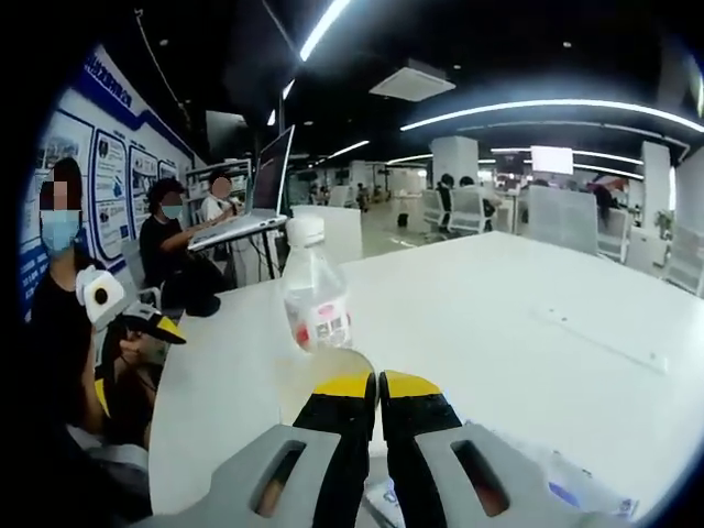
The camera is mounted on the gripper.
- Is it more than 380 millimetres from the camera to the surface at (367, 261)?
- yes
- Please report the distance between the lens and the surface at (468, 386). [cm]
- 21.5 centimetres
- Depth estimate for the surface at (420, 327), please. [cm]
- 33.5 centimetres
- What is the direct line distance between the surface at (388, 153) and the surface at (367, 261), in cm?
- 486.1 centimetres
